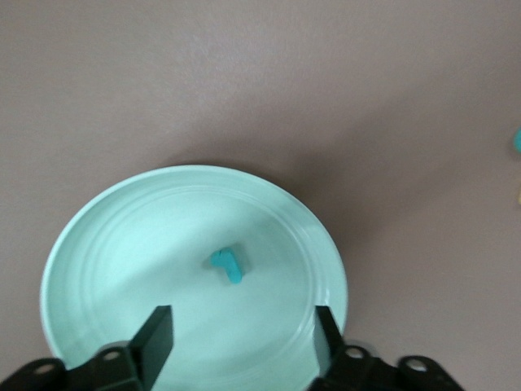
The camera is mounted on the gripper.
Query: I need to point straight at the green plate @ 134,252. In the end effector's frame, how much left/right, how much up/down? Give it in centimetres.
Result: left 7.8 centimetres, up 2.1 centimetres
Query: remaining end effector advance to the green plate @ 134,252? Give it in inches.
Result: 2.1 inches
